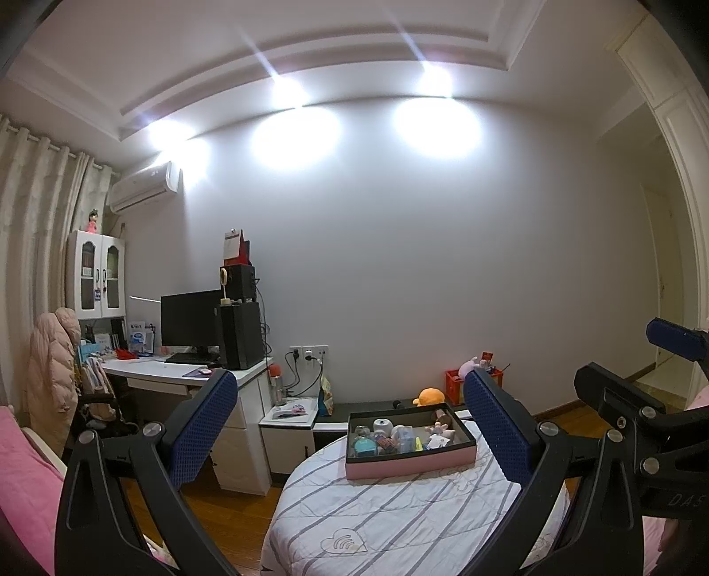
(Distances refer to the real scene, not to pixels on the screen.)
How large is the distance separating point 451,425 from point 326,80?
207.2 centimetres

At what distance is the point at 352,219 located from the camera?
5.560ft

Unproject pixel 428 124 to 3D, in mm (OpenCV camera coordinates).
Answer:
(591, -1239, 1682)

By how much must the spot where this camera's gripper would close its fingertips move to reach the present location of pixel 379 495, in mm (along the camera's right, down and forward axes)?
(59, 347, 276)

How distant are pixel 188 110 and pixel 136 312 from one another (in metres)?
1.715

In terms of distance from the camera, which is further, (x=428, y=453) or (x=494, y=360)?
(x=494, y=360)

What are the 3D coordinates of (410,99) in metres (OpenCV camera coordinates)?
(0.484, -1.496, 1.698)

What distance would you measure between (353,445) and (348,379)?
1.103 m

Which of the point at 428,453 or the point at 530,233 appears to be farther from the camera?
the point at 530,233

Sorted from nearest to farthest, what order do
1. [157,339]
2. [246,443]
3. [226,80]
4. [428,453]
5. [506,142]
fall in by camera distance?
1. [428,453]
2. [246,443]
3. [226,80]
4. [506,142]
5. [157,339]

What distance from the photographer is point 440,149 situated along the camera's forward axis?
1.670 meters

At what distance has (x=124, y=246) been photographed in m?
1.857

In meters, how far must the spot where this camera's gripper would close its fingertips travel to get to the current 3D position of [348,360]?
1.589

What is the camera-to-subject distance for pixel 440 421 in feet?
2.079

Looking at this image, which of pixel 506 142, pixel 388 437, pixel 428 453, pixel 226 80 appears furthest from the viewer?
pixel 506 142

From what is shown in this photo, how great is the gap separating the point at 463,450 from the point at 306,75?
2104mm

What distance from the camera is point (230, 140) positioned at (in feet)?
5.885

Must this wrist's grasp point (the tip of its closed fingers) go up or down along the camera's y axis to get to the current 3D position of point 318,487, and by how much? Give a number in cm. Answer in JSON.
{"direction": "down", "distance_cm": 35.4}

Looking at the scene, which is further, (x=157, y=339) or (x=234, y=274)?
(x=157, y=339)

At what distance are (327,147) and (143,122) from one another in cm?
159.3

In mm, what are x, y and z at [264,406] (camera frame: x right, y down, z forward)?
(-484, 658, 1427)

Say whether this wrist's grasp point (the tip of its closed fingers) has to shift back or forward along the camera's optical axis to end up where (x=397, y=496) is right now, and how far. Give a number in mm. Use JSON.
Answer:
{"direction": "forward", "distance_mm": 267}

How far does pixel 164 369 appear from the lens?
1.345m

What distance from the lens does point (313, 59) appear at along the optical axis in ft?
4.213

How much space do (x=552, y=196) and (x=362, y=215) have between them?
1539mm

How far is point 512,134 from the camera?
1631mm

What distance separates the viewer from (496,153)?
1.640 meters
